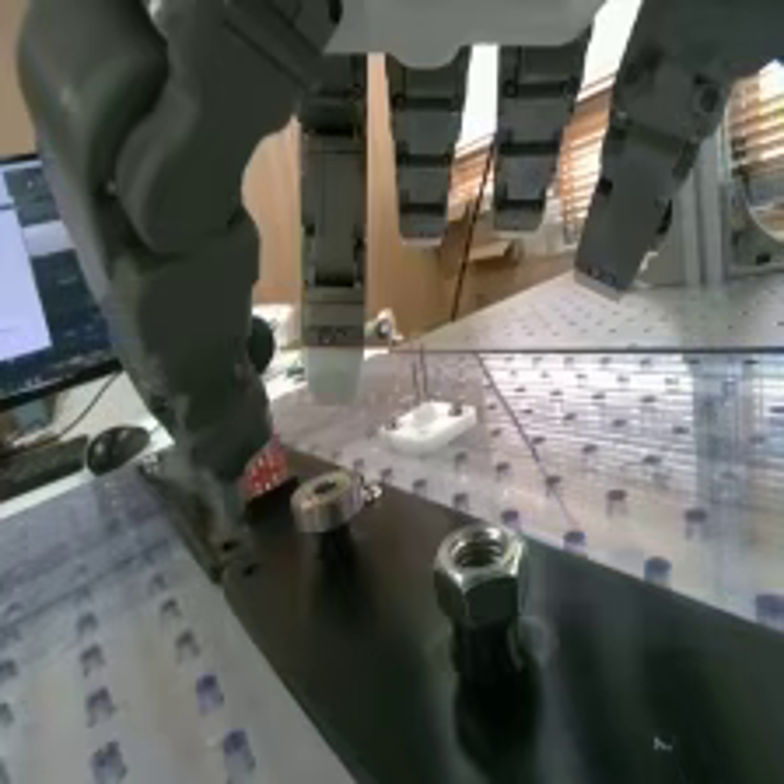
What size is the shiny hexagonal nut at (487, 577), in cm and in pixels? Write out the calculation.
True size ≈ 1.9 cm
Edge pixels: (435, 577), (526, 577)
Apparent size = 526 − 435 = 91 px
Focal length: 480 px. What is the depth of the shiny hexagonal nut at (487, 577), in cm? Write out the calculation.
Depth = focal length × true size / apparent size = 480 × 1.9 / 91 = 10.0 cm
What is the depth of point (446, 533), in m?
0.152
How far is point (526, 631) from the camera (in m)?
0.107
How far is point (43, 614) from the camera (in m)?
0.189
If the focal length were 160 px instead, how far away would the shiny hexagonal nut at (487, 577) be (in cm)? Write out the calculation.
Depth = focal length × true size / apparent size = 160 × 1.9 / 91 = 3.3 cm
